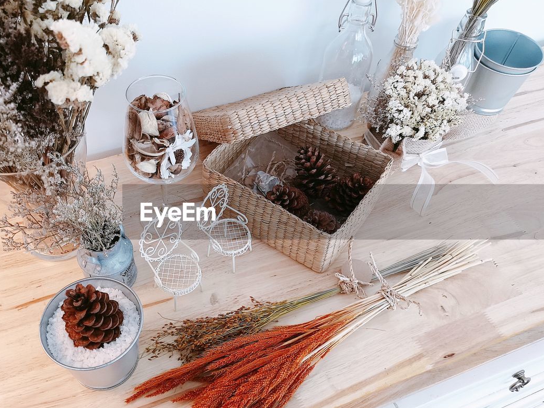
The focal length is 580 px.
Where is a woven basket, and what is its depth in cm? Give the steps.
Location: (284, 220)
Opposite edges: (206, 190), (379, 188)
Size in pixels = sqrt((379 - 206)^2 + (190 - 188)^2) = 173 px
True size: about 23.6 cm
Distance from the camera = focal length * true size / size in pixels = 580 * 23.6 / 173 = 79.1 cm
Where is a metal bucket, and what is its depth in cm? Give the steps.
Location: (103, 370)
Opposite edges: (79, 280), (113, 386)
Size in pixels = sqrt((113 - 79)^2 + (386 - 280)^2) = 111 px
True size: about 12.6 cm
Distance from the camera = focal length * true size / size in pixels = 580 * 12.6 / 111 = 65.8 cm
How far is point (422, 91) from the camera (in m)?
0.83
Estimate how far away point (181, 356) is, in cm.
70.5
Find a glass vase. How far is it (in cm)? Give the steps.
Location: (159, 131)
Opposite edges: (153, 75), (165, 204)
Size in pixels = sqrt((165 - 153)^2 + (204 - 75)^2) = 130 px
True size: about 16.4 cm
Distance from the camera = focal length * true size / size in pixels = 580 * 16.4 / 130 = 73.2 cm
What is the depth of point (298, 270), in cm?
79.8
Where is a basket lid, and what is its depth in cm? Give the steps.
Location: (270, 111)
Opposite edges: (198, 129), (348, 90)
Size in pixels = sqrt((348 - 198)^2 + (129 - 90)^2) = 155 px
True size: about 21.6 cm
Distance from the camera = focal length * true size / size in pixels = 580 * 21.6 / 155 = 80.8 cm
